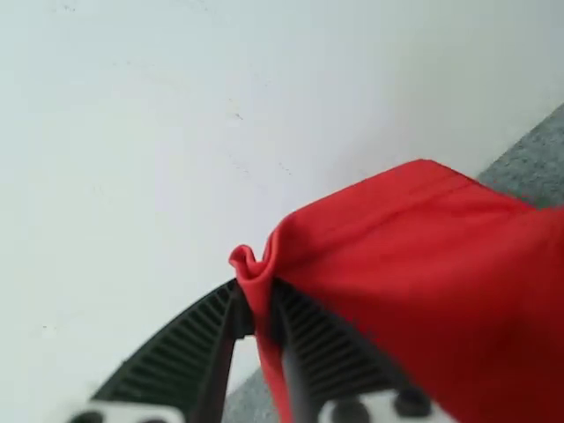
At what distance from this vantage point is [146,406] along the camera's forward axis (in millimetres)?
74

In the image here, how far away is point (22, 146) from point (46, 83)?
48 millimetres

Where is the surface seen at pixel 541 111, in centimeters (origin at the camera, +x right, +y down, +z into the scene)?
(21.5, -8.3, 32.9)

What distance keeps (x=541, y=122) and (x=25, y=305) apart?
0.44 meters

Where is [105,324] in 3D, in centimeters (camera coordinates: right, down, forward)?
(-15.6, 10.0, 35.5)

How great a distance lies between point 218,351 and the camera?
95mm

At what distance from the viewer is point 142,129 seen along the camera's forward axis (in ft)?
0.92

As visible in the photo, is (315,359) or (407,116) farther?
(407,116)

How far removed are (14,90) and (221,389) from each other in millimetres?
247

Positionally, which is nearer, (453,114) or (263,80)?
(263,80)

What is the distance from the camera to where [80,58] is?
0.25 meters

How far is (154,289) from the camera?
0.35 m

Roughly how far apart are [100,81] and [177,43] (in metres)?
0.06

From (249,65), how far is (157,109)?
0.07 meters

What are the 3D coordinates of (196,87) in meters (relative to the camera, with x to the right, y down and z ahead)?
(-0.058, -0.086, 0.274)

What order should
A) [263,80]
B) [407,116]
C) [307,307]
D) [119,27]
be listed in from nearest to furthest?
[307,307] → [119,27] → [263,80] → [407,116]

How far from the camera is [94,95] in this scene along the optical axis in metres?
0.26

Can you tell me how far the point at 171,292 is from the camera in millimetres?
352

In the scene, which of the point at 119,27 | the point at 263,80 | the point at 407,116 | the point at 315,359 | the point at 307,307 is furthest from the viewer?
the point at 407,116

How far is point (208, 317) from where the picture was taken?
107mm

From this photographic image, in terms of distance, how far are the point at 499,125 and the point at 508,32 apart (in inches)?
2.84

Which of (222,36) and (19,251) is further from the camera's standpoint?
(19,251)

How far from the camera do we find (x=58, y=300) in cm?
33.3
